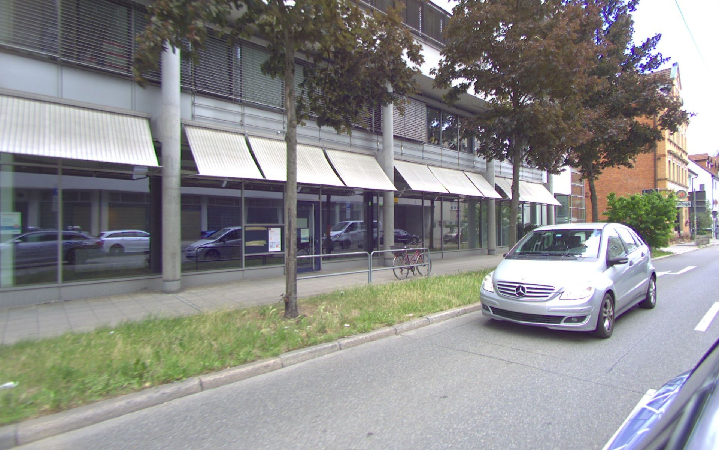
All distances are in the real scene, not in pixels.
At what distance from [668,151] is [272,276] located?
33923 millimetres

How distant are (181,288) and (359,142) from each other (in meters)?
7.56

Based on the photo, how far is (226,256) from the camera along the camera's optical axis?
15.4 m

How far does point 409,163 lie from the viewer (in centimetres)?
1487

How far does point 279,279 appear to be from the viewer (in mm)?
10403

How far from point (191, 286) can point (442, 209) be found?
14.8m

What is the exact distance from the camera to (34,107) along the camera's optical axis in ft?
24.1

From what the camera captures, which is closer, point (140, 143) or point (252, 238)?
point (140, 143)

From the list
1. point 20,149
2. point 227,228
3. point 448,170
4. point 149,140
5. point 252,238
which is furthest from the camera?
point 448,170

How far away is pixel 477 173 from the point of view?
18186 mm

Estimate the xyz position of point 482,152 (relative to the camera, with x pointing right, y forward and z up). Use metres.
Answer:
(4.81, 14.06, 2.46)

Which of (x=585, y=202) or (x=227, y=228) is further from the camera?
(x=585, y=202)

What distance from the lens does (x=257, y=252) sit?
1086 cm

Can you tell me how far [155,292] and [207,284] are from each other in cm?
131

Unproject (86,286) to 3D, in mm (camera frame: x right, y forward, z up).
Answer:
(-5911, 8192, -1399)

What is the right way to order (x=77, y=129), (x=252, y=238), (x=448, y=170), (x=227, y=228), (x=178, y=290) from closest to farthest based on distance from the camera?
1. (x=77, y=129)
2. (x=178, y=290)
3. (x=252, y=238)
4. (x=227, y=228)
5. (x=448, y=170)

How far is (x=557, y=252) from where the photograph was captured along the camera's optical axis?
19.8 feet

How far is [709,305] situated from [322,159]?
9.63 meters

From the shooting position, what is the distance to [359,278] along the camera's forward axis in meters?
10.7

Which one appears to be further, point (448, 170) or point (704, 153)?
point (704, 153)

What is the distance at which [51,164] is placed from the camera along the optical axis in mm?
7807

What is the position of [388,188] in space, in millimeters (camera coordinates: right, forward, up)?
(1166, 13033, 1069)

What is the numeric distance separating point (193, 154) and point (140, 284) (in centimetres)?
326
